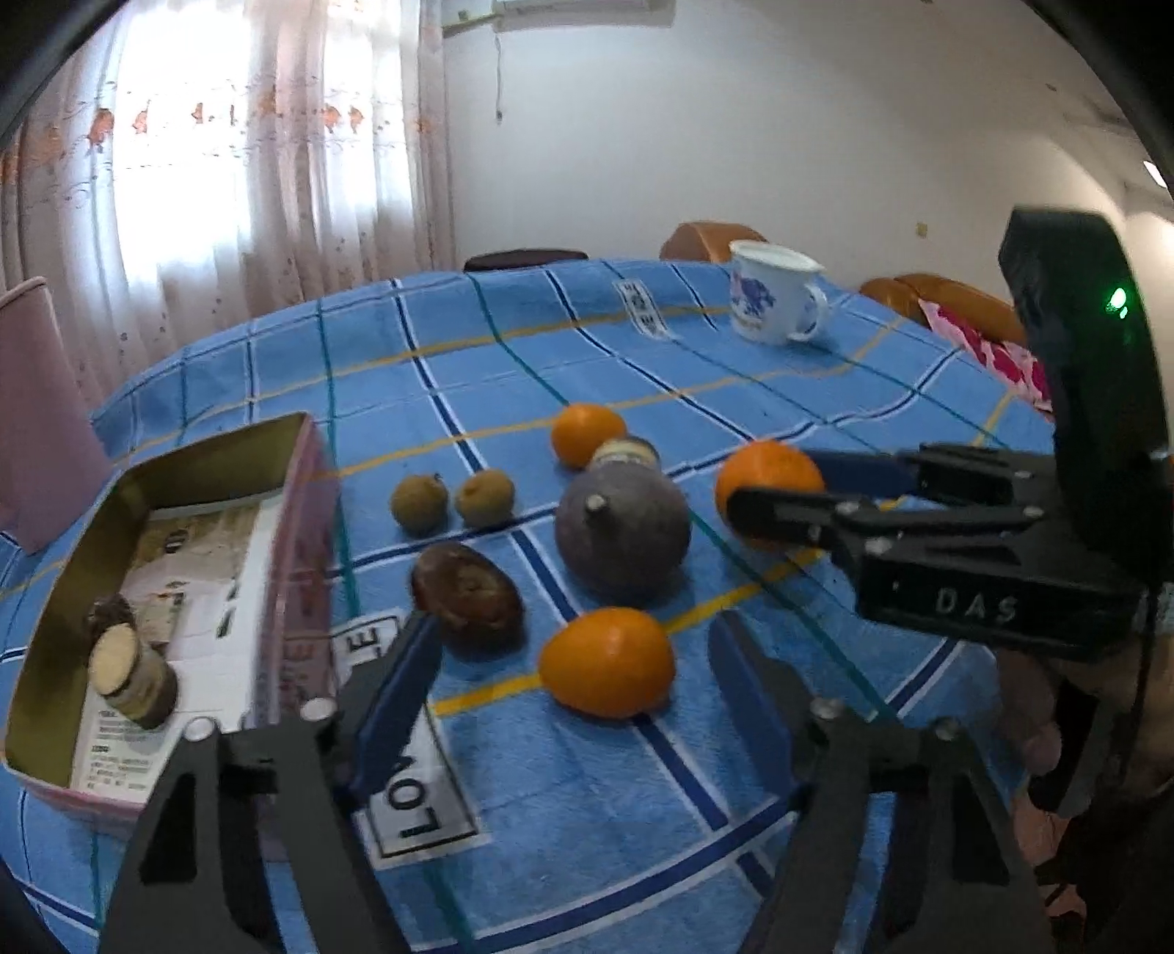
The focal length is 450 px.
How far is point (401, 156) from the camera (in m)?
1.491
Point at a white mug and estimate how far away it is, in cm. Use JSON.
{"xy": [776, 299], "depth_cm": 38.4}
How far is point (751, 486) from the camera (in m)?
0.145
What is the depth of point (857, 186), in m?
1.750
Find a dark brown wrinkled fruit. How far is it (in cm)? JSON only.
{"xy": [462, 588], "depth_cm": 14.2}
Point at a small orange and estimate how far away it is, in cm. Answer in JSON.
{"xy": [609, 667], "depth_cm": 11.7}
